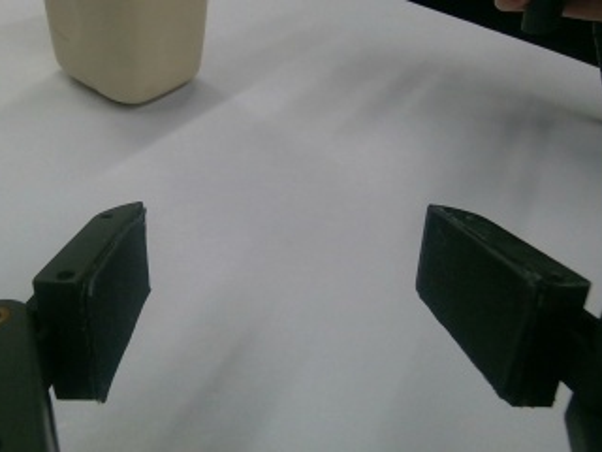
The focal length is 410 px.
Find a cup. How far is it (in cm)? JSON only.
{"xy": [128, 44], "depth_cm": 23.6}
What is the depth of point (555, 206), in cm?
27.4
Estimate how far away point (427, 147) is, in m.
0.297
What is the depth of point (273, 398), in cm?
15.8
